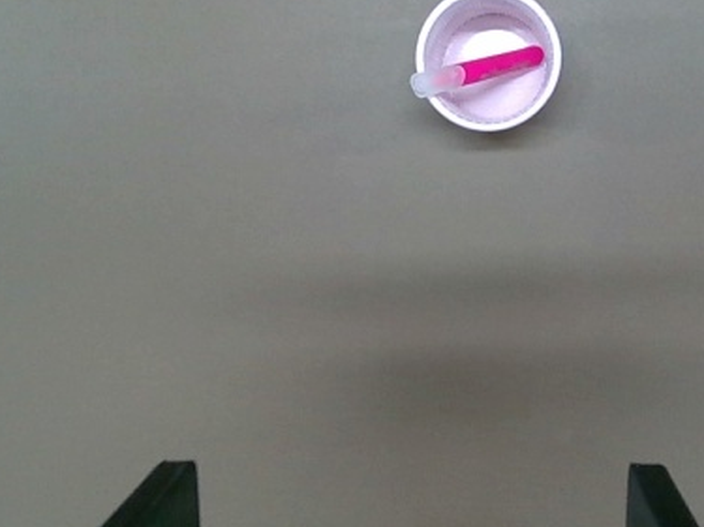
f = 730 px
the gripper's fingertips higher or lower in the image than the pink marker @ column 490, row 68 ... Lower.
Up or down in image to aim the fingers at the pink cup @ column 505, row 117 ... Up.
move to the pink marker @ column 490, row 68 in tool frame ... Right by 2.9 cm, up by 12.4 cm, forward by 33.2 cm.
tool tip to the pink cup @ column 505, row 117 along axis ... 35.9 cm.
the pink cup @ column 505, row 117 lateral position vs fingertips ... Right by 4.1 cm.
